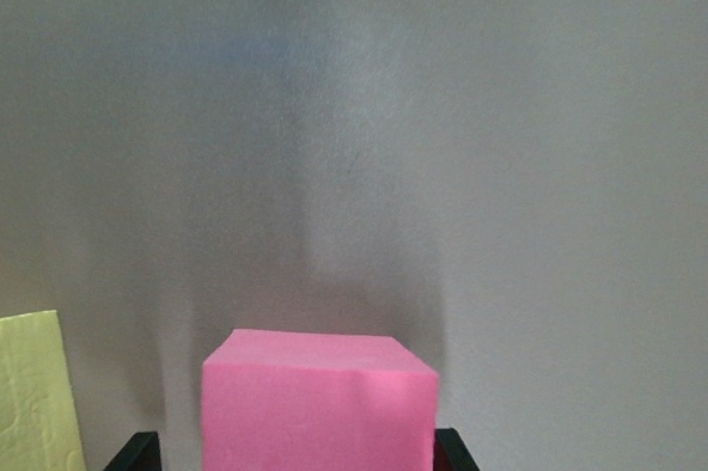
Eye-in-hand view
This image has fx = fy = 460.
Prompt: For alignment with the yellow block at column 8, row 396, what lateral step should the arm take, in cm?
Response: 8.3cm left

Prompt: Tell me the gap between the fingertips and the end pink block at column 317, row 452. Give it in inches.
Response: about 2.0in

